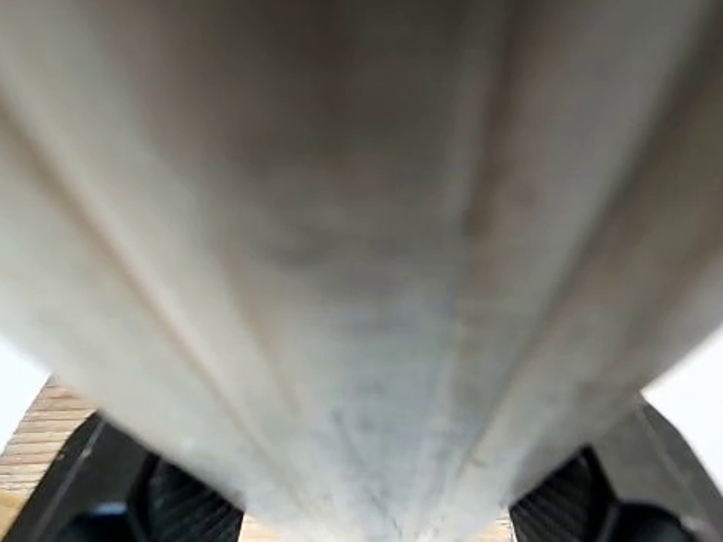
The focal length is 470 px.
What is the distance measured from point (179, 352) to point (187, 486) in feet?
0.080

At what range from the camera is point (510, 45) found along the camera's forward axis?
0.034 m

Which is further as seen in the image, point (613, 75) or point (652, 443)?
point (652, 443)

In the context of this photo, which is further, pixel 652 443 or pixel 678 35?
pixel 652 443

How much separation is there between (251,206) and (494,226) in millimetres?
21

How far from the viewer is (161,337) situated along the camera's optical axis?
49 millimetres

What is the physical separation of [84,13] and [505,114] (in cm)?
3.2

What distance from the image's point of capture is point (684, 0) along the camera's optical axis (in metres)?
0.034

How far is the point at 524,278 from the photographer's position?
1.70 inches

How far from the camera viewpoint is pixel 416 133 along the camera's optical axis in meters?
0.037

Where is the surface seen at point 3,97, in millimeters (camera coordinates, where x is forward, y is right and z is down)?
(37, -28, -14)

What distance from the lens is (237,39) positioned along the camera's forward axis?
3.4cm

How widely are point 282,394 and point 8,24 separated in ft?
0.135

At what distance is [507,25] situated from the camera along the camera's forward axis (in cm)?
3.4

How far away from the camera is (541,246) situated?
0.042 m

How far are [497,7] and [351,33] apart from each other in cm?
1.0

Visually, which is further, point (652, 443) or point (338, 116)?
point (652, 443)

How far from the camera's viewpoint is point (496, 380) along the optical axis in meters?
0.052

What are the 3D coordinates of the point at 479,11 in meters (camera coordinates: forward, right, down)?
(0.033, 0.008, -0.018)

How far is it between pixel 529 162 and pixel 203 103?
0.085ft

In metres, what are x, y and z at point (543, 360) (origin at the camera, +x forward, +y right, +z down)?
(0.050, 0.019, 0.009)
